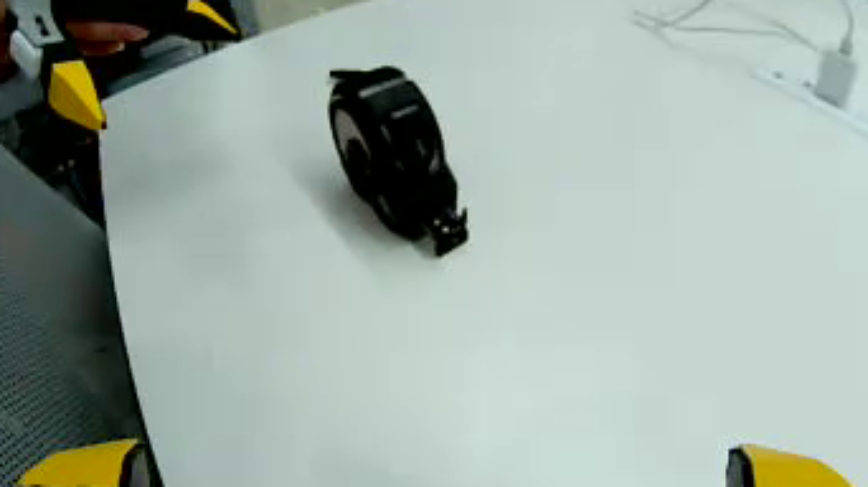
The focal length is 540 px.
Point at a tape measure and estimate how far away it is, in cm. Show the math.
Position in the image: (384, 125)
Opposite edges: (368, 72), (418, 237)
Size in pixels = sqrt((418 - 368)^2 + (237 - 72)^2) = 172 px
Physical size: about 9.9 cm
Distance = focal length * physical size / size in pixels = 540 * 9.9 / 172 = 31.1 cm
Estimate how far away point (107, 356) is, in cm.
28.2
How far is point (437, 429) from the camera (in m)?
0.22
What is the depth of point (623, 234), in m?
0.31
